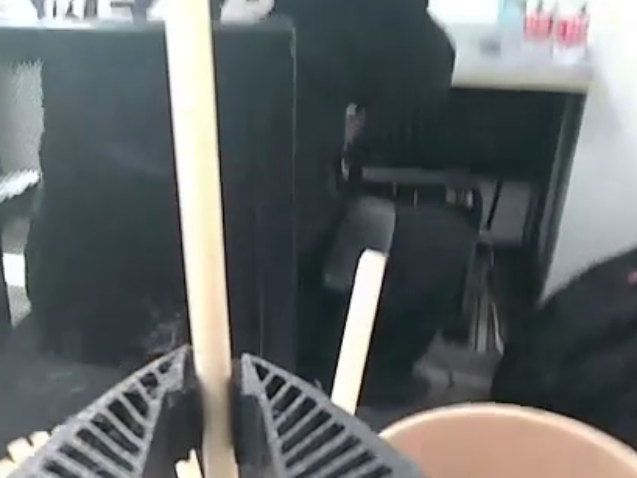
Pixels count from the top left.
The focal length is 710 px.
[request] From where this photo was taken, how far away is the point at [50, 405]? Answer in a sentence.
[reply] The point at [50, 405] has a depth from the camera of 1.4 feet.
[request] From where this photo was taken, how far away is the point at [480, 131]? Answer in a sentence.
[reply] The point at [480, 131] has a depth from the camera of 5.3 feet.
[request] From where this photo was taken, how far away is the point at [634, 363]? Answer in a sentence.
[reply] The point at [634, 363] has a depth from the camera of 3.7 feet.
